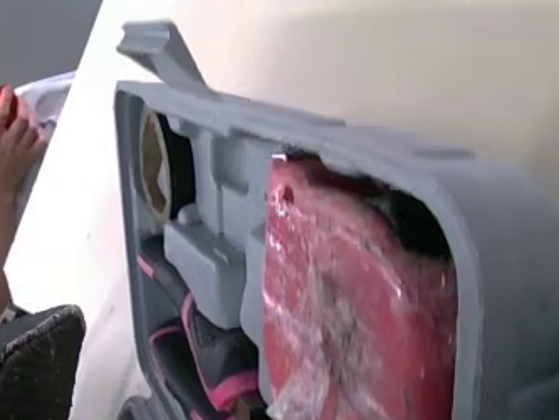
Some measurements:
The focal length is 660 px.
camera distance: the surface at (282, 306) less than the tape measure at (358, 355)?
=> No.
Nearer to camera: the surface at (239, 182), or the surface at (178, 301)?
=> The surface at (239, 182).
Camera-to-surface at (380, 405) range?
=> Approx. 3.6 in.
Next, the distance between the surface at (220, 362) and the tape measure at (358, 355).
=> Approx. 3.3 in.
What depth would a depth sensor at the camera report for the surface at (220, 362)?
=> Approx. 6.8 in.
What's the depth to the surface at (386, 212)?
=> Approx. 3.6 in.
